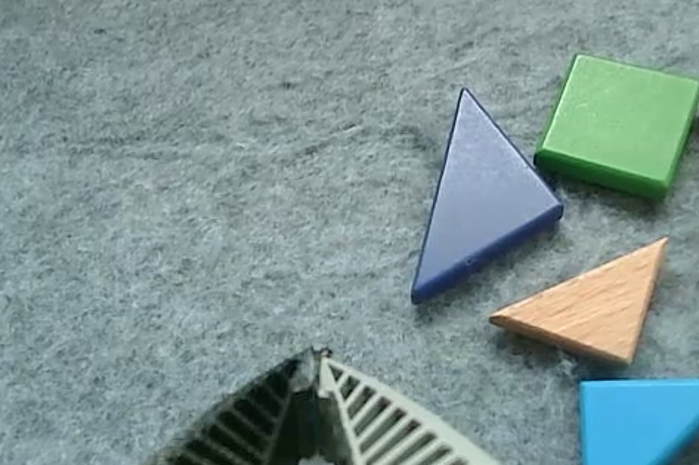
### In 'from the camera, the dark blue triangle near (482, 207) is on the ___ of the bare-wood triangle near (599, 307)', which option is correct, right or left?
left

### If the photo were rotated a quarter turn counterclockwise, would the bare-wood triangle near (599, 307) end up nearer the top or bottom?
top

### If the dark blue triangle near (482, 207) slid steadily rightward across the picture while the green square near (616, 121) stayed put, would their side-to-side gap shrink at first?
yes

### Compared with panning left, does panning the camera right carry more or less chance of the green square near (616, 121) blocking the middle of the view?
more

